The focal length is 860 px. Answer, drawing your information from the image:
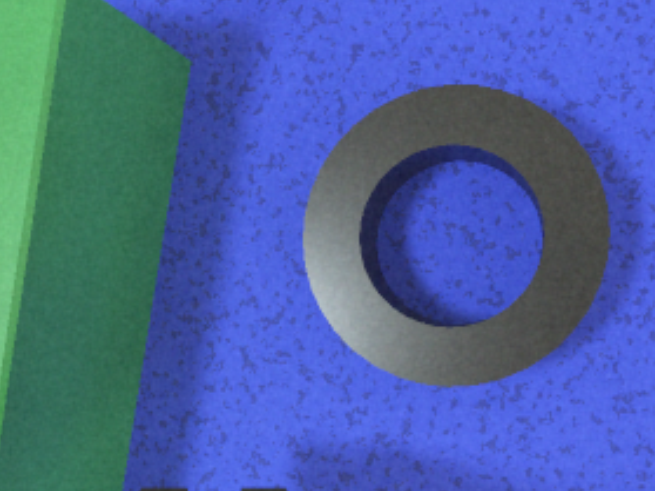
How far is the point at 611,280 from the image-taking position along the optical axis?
0.539 feet

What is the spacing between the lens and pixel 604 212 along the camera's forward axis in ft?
0.48

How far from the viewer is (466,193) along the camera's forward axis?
0.562ft

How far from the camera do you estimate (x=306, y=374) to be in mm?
176

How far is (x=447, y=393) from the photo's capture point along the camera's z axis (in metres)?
0.17

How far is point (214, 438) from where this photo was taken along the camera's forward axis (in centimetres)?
18.0

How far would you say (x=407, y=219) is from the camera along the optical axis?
0.17m

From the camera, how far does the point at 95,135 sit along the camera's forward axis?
0.492ft

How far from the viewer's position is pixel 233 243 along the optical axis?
0.18 m
